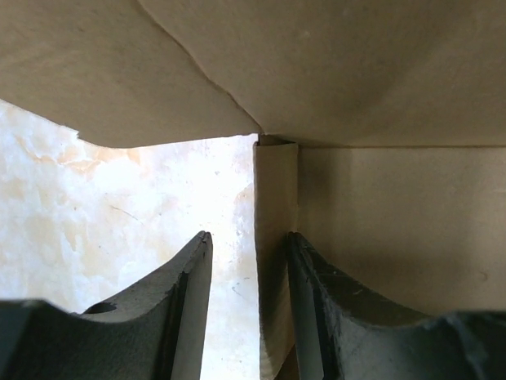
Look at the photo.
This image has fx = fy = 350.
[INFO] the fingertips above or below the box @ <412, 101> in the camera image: below
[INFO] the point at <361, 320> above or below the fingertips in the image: below
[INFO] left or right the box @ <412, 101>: right
